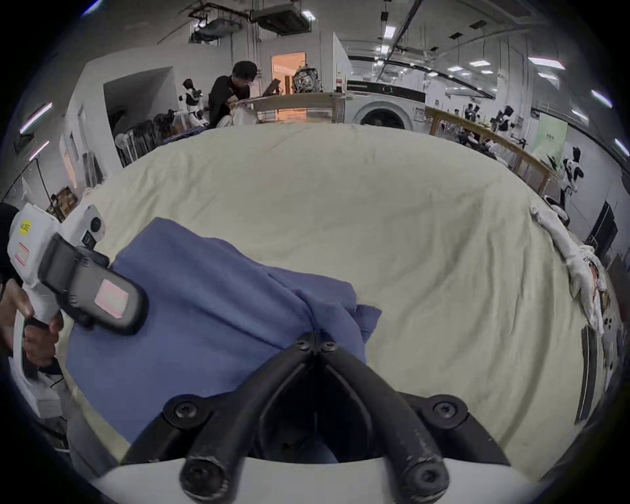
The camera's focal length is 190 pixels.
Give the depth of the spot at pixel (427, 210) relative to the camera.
22.3 centimeters
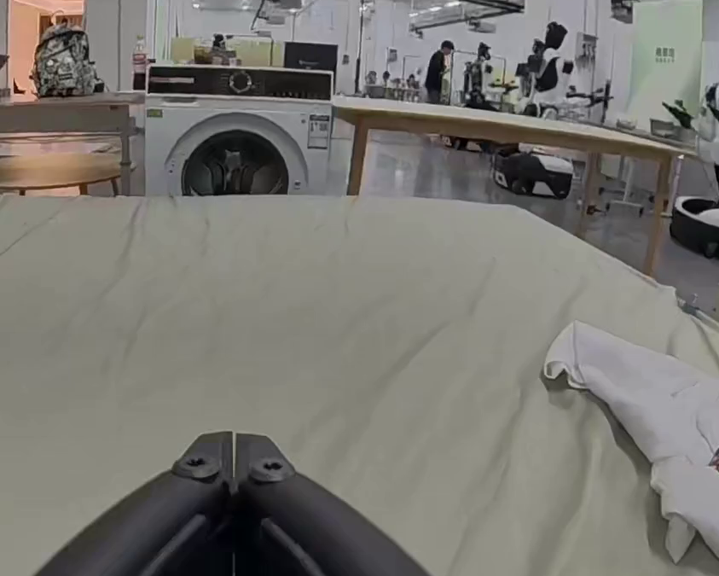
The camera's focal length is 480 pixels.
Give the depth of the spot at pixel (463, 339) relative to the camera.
53.6 centimeters
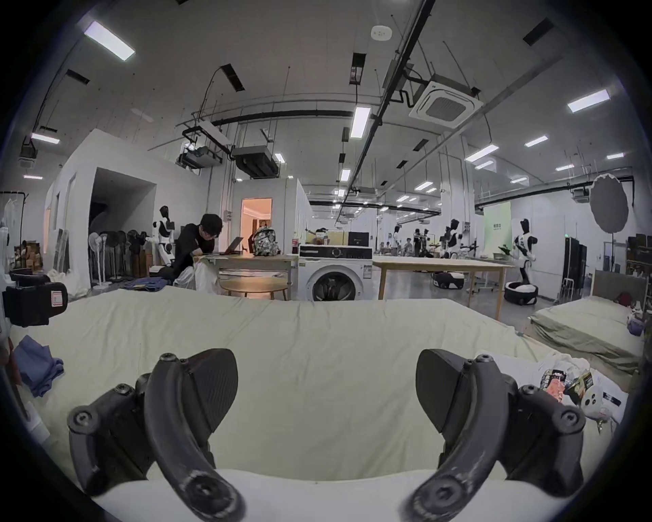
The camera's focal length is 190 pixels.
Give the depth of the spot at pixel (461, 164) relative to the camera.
538.9 centimeters
